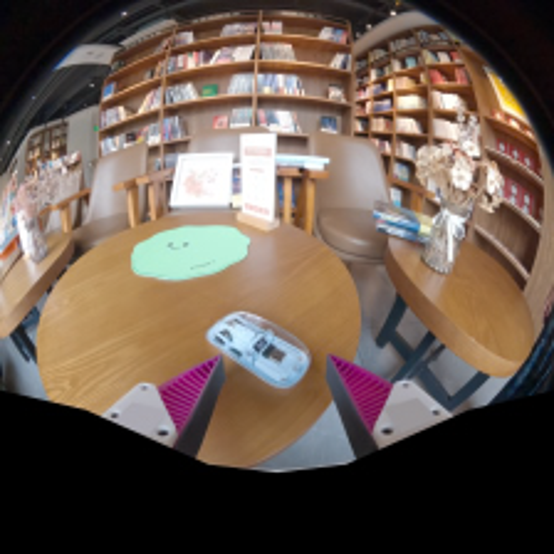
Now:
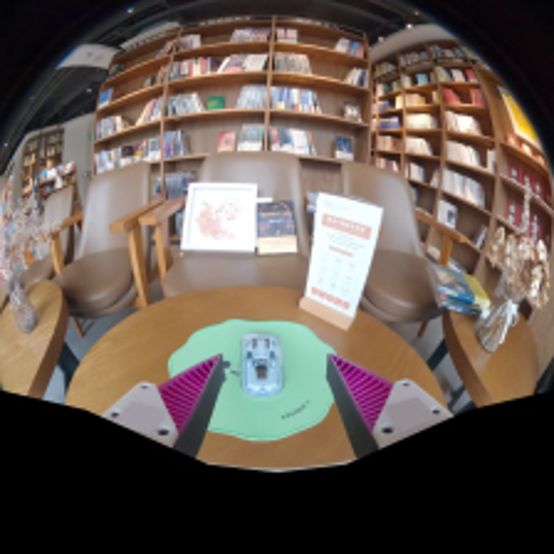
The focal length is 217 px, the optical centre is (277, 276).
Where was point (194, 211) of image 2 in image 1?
[181, 176]
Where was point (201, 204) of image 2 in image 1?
[187, 170]
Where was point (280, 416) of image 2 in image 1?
[192, 268]
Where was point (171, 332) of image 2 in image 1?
[143, 236]
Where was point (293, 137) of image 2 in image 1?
[279, 117]
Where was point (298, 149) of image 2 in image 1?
[283, 128]
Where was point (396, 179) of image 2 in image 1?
[366, 145]
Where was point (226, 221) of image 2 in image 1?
[207, 183]
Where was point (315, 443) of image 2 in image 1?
[208, 285]
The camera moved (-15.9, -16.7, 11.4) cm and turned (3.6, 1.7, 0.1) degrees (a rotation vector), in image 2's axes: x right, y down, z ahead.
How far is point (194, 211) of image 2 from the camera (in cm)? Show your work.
Match in image 1: (181, 176)
Lens distortion: too large to triangulate
Depth ≈ 83.1 cm
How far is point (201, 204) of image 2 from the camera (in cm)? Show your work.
Match in image 1: (187, 170)
Lens distortion: too large to triangulate
Depth ≈ 83.6 cm
